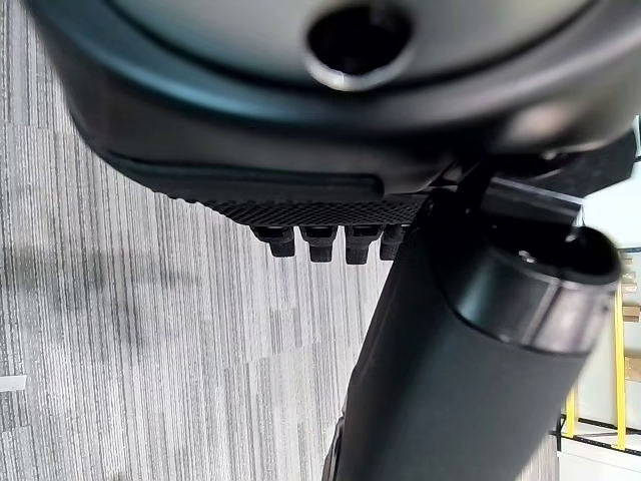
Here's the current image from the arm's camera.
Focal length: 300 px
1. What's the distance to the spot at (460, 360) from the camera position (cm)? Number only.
6.1
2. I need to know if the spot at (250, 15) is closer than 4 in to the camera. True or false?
true
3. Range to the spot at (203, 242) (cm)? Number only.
67.3
